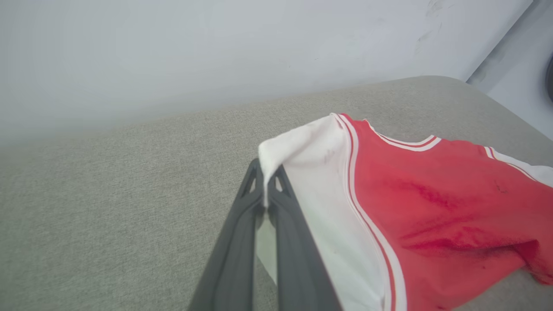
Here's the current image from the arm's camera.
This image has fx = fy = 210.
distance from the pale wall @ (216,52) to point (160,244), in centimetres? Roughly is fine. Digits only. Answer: 35
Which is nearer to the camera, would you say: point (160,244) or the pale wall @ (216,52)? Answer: point (160,244)
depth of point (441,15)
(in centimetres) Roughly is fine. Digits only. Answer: 54
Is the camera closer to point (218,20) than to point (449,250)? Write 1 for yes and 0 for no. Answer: 0
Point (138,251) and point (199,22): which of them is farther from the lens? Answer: point (199,22)
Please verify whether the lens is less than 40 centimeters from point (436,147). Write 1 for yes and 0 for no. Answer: 1
